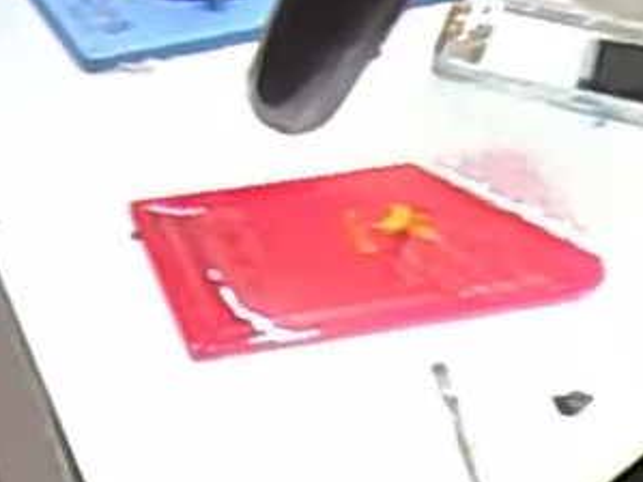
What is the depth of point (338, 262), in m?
0.554
